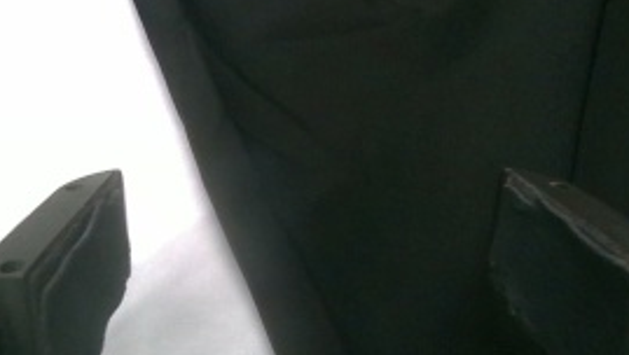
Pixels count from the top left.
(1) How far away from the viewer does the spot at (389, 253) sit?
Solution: Looks like 137 mm.
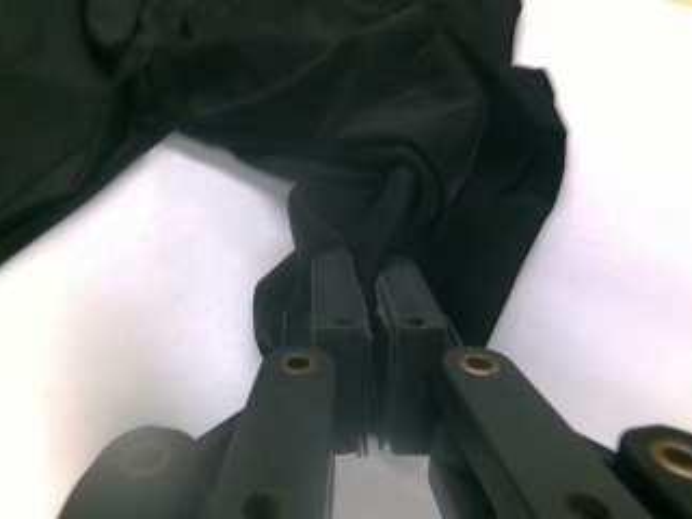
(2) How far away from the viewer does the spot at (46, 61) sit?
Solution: Looks like 236 mm.
